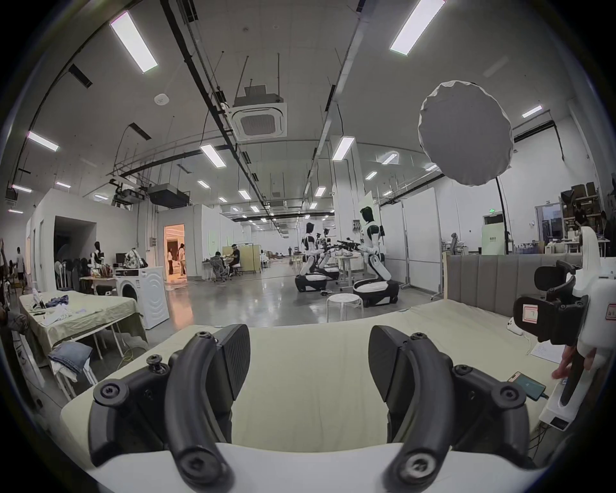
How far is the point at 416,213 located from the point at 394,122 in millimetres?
4427

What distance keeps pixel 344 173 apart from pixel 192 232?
21.038 feet

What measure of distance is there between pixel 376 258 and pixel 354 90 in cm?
454.8

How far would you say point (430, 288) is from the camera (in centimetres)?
269.5

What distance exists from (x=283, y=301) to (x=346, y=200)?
4436mm

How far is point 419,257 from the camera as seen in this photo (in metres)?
3.027

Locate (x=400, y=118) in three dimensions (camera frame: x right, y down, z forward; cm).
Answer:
(316.2, -442.9, 470.3)

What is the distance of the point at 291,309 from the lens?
2987 mm

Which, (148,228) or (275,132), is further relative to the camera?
(148,228)

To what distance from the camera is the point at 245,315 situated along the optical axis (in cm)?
275.0

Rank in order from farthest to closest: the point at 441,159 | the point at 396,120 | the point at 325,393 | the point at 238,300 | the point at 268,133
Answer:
the point at 396,120 → the point at 238,300 → the point at 268,133 → the point at 441,159 → the point at 325,393

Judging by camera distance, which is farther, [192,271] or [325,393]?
[192,271]

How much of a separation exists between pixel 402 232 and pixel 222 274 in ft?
20.034

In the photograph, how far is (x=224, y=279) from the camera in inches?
251.61

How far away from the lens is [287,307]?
308.5 cm

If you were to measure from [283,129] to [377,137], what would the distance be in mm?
5039

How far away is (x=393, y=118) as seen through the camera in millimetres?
4819

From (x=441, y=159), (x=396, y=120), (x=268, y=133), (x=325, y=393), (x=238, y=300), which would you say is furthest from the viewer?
(x=396, y=120)

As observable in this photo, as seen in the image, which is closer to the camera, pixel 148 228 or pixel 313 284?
pixel 313 284

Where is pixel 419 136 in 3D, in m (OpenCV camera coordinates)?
(0.960, -0.955, 1.195)

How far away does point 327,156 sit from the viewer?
22.582ft

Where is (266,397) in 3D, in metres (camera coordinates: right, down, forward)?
(-0.137, 0.487, 0.450)

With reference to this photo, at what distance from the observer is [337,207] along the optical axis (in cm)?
645.7
